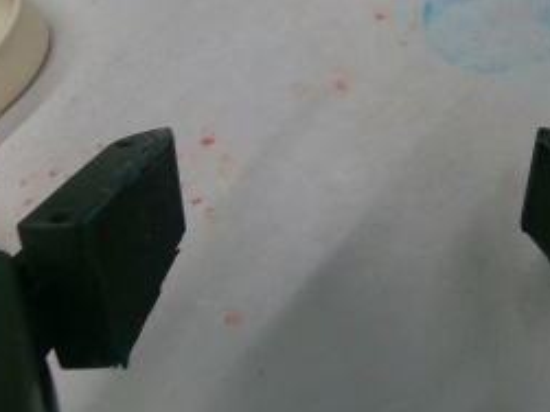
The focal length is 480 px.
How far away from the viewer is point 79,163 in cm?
17.1

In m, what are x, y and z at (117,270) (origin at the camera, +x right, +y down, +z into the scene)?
(-0.025, 0.010, 0.081)

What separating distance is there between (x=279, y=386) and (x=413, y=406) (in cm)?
3.1

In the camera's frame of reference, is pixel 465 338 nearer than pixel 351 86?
Yes

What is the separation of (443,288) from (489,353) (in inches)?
0.68

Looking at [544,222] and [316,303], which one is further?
[316,303]

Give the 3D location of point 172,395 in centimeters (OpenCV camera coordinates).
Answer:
(-2.5, 4.7, 12.2)

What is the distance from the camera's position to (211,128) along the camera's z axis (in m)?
0.156

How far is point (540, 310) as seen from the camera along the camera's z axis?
0.098 metres

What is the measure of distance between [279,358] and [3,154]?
136 mm

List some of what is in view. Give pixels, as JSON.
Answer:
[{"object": "blue ring", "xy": [505, 9]}]

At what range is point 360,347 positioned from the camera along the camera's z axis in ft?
0.360

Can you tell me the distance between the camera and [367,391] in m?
0.105

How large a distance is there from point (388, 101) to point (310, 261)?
5.2 centimetres

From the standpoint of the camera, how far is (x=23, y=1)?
19.5cm

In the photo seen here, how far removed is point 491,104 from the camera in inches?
4.84

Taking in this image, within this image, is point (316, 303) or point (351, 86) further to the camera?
point (351, 86)

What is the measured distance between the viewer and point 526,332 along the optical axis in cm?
9.8
